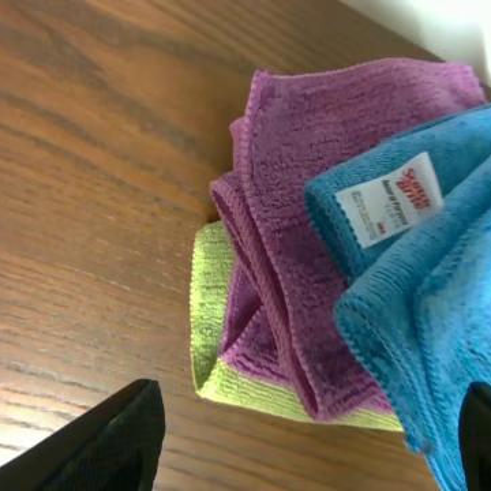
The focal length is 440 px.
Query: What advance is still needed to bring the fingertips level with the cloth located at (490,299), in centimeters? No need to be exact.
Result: 7 centimeters
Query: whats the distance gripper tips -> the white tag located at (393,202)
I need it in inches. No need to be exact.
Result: 3 inches
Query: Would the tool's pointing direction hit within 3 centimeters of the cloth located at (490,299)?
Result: No
